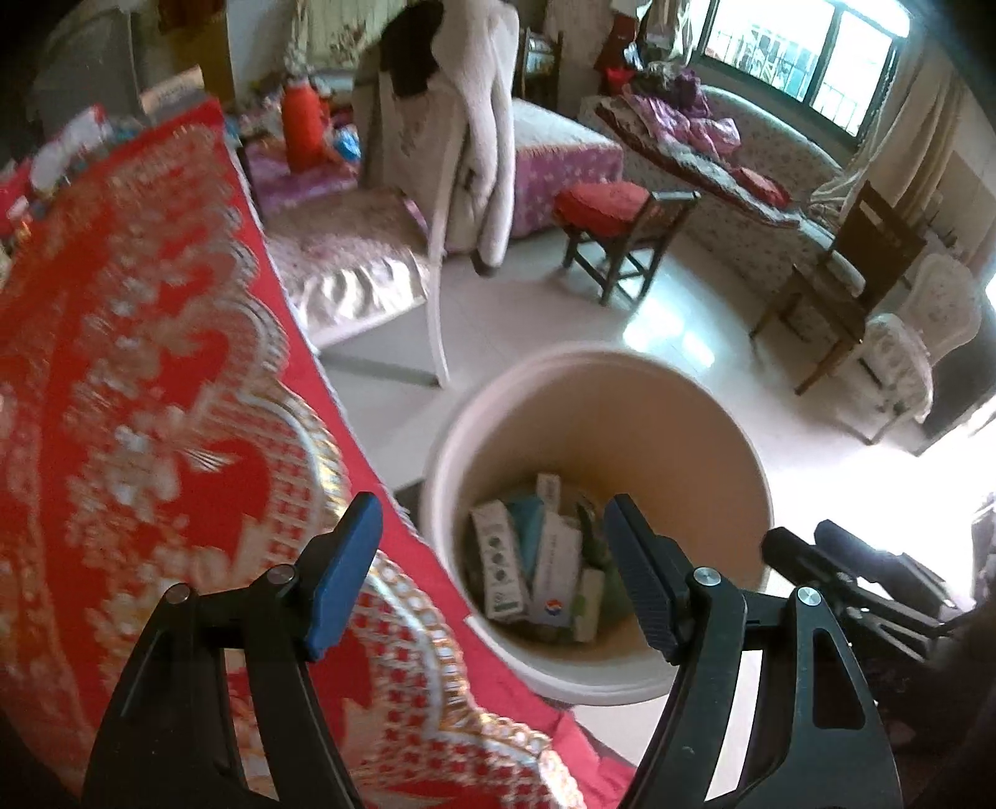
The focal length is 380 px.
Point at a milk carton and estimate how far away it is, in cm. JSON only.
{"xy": [498, 570], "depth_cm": 33.6}
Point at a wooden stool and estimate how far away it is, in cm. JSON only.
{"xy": [623, 231], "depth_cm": 110.3}
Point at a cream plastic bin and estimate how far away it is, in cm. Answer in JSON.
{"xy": [735, 448], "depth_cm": 27.0}
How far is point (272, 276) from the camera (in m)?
0.28
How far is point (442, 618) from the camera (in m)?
0.16
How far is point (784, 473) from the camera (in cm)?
106.2
